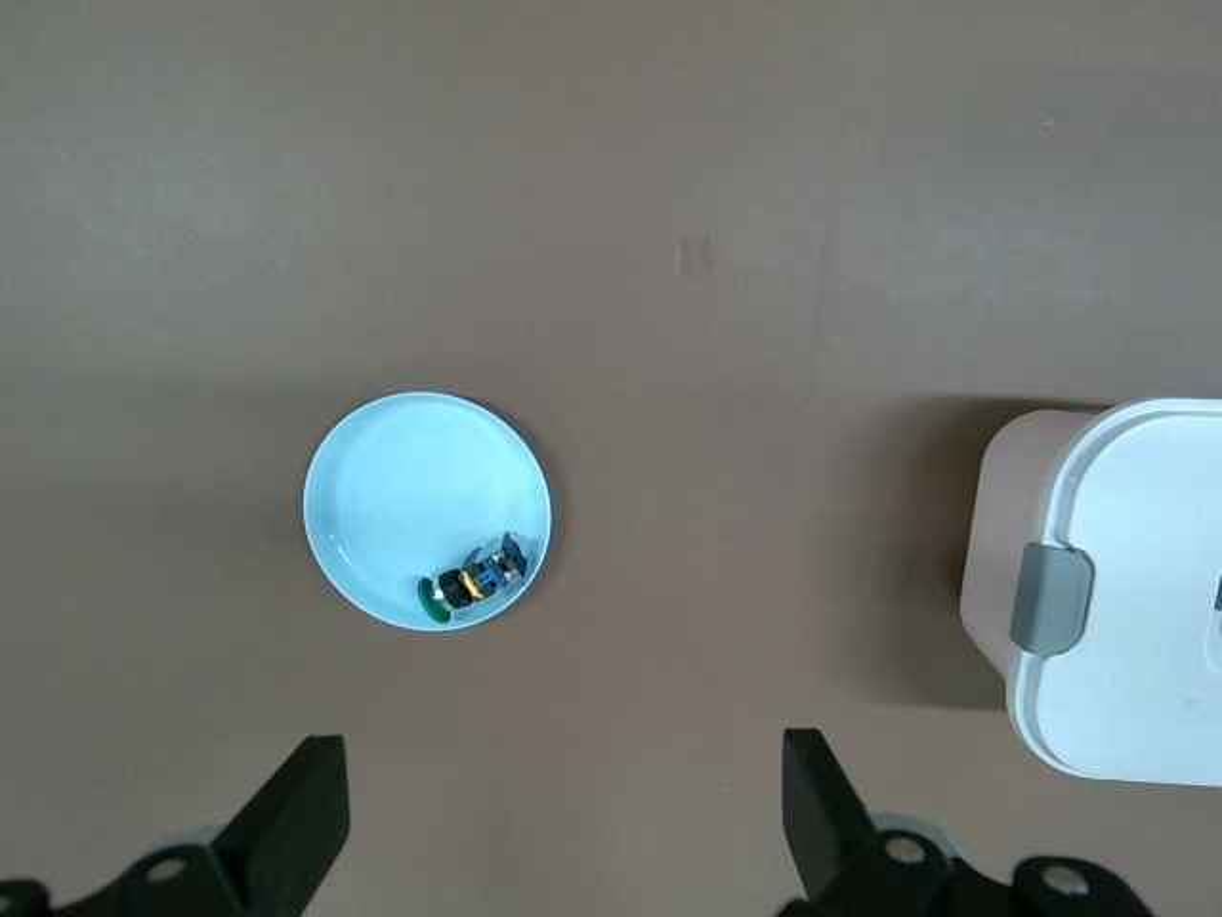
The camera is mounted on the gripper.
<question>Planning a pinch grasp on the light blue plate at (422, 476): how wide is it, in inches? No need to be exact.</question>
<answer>7 in.</answer>
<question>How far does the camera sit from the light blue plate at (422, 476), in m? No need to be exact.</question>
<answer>0.57 m.</answer>
